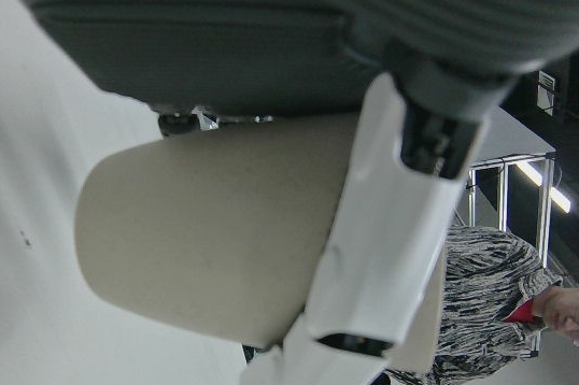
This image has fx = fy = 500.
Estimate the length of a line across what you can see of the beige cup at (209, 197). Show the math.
True span: about 5.6 cm
Opposite edges: (177, 326), (227, 128)
Span in the image = sqrt((227 - 177)^2 + (326 - 128)^2) = 204 px
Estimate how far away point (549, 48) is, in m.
0.07
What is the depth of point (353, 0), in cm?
7.5
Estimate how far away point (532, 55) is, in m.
0.07
